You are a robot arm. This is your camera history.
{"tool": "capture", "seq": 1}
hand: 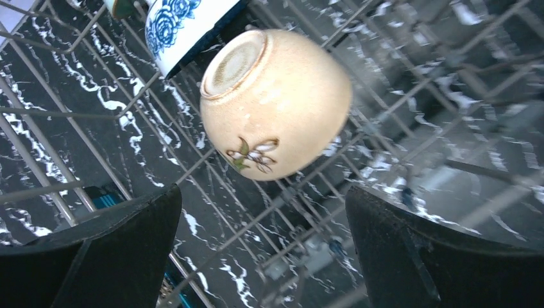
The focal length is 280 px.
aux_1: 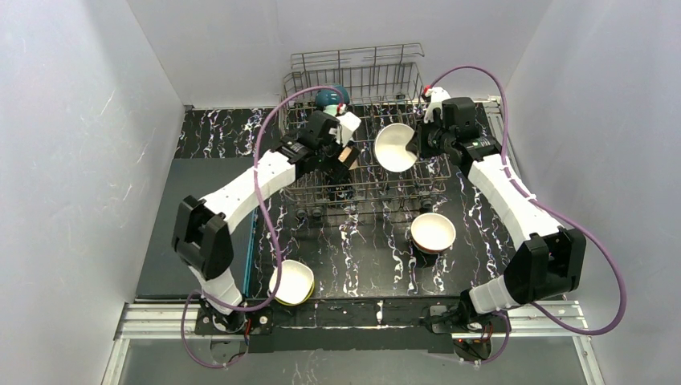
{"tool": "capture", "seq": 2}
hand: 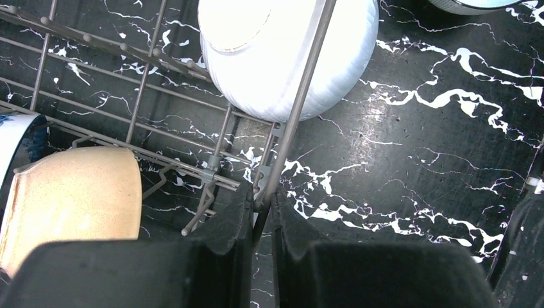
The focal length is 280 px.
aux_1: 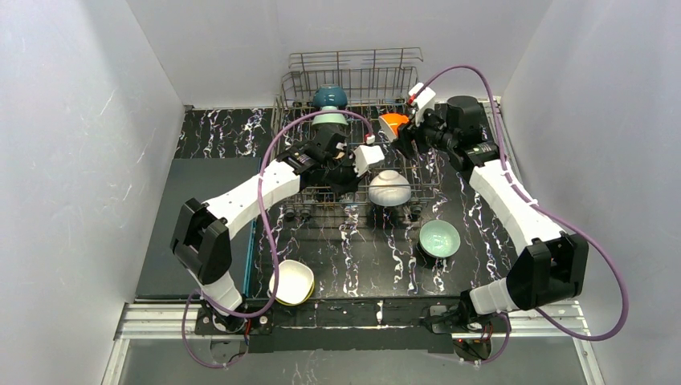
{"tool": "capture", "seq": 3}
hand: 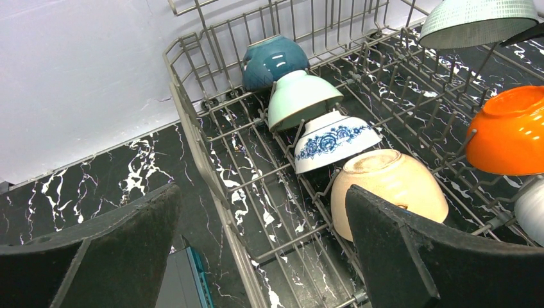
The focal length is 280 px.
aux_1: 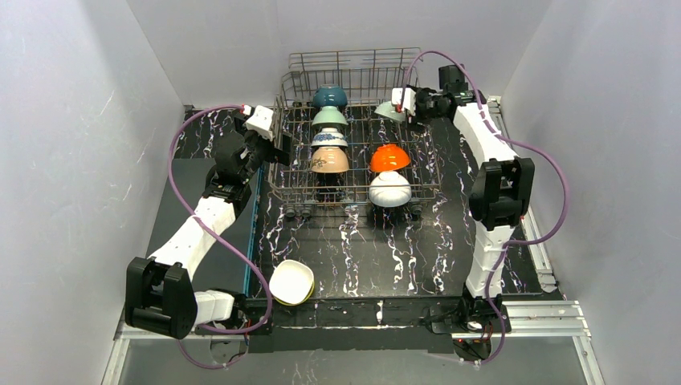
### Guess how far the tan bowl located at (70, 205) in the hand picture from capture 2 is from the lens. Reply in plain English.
That's 6.5 inches.

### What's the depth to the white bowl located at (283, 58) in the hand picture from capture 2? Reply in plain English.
I'd say 5.8 inches.

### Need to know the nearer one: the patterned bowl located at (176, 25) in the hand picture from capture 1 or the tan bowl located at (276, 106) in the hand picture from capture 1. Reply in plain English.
The tan bowl sits closer.

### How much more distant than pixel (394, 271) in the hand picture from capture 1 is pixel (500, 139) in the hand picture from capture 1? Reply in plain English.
Pixel (500, 139) in the hand picture from capture 1 sits 6.8 inches further back.

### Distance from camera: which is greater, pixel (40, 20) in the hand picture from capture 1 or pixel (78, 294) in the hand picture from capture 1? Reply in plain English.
Pixel (40, 20) in the hand picture from capture 1 is deeper.

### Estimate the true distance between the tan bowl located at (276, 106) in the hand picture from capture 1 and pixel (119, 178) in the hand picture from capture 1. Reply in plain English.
I'd say 11.2 inches.

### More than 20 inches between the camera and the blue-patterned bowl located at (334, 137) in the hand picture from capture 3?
No

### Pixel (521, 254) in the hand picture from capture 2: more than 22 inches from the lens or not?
No

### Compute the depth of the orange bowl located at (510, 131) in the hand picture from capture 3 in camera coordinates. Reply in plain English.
It's 10.9 inches away.

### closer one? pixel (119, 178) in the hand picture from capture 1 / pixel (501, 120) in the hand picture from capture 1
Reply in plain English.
Pixel (501, 120) in the hand picture from capture 1.

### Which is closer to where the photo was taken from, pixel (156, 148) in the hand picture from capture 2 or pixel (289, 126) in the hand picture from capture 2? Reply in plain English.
Pixel (289, 126) in the hand picture from capture 2 is nearer the lens.

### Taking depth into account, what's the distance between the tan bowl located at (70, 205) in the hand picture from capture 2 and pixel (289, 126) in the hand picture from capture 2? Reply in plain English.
Close to 5.6 inches.

